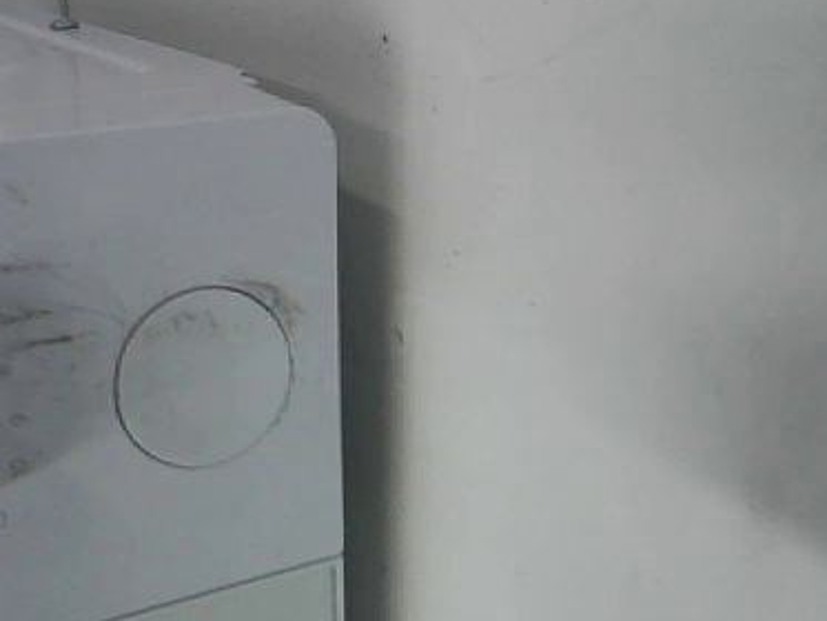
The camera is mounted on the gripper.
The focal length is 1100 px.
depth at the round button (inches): 8.1
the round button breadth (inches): 1.4
